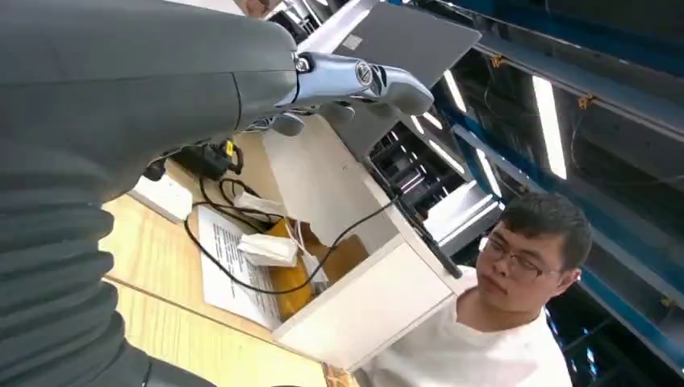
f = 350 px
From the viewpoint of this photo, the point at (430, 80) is 53.0 centimeters away.
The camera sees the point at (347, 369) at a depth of 52.8 centimeters.
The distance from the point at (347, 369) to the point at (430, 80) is 45.6 centimeters.
